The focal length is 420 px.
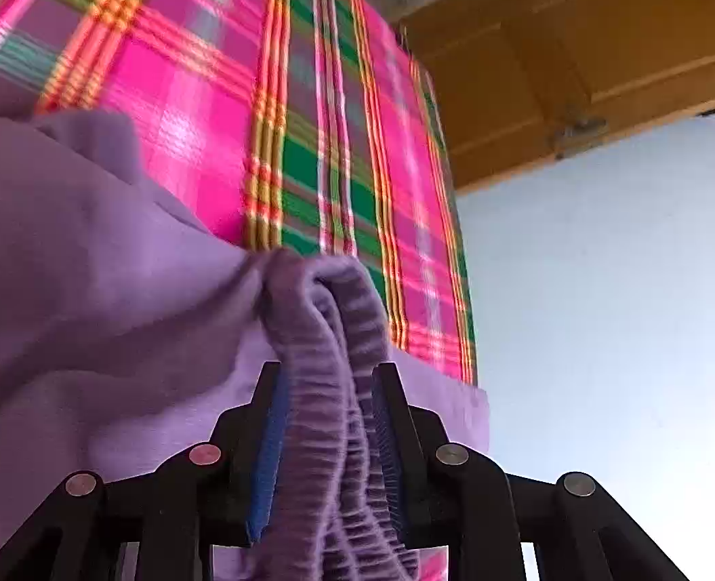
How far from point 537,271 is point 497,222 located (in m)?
0.24

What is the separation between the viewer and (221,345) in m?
0.15

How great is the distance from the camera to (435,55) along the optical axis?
145.3 cm

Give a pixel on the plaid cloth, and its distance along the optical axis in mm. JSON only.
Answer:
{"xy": [175, 24], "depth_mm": 211}

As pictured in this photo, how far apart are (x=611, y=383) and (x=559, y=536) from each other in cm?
126.0

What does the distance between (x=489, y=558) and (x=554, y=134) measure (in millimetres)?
1251

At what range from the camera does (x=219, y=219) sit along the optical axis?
0.22 meters

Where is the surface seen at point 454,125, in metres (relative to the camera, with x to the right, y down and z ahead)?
(0.329, -0.545, 1.301)

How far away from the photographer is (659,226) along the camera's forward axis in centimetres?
106.3

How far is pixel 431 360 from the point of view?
37.8cm

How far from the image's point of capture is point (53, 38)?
0.14m

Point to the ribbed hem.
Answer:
(337, 410)

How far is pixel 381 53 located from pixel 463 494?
1.772 feet

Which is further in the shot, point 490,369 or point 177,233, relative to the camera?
point 490,369

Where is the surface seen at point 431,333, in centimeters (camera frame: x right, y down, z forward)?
(7.0, 4.1, 39.3)

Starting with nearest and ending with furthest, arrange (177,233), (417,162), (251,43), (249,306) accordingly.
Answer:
1. (177,233)
2. (249,306)
3. (251,43)
4. (417,162)

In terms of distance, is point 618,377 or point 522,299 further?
point 522,299

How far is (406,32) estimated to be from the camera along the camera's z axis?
160.1 cm

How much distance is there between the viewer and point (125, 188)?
0.12 m
